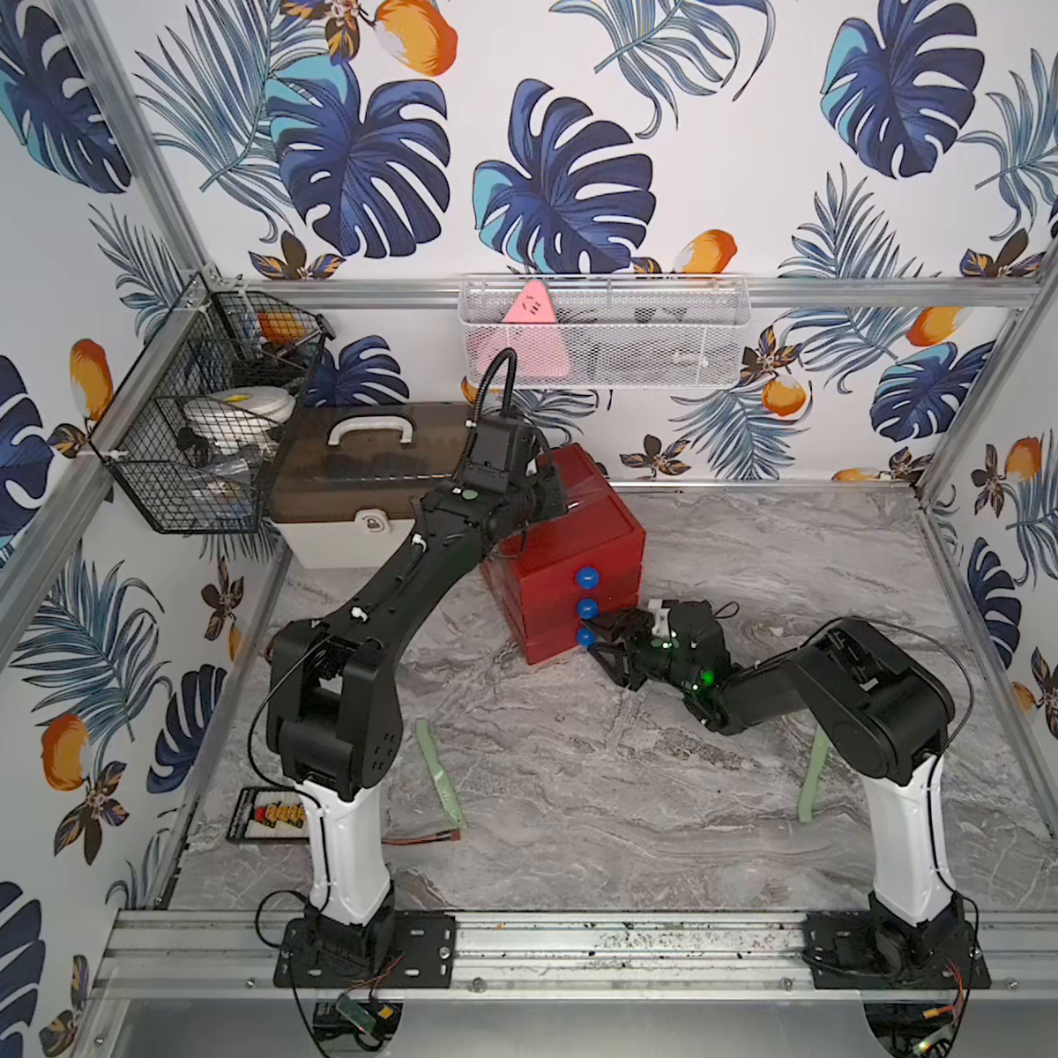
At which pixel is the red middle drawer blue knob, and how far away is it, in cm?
(596, 599), 92.7 cm
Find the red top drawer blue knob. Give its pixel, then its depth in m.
(593, 571), 0.871 m
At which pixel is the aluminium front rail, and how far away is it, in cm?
(138, 956), 77.1 cm
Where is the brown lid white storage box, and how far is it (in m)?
(349, 487), 0.989 m
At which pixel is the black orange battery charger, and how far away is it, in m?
(257, 817), 0.842 m
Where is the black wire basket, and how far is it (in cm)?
(196, 442), 84.8 cm
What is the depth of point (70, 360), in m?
0.714
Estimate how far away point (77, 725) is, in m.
0.723
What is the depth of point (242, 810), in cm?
85.1
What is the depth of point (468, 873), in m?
0.819
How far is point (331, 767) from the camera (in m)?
0.522
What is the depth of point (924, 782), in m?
0.583
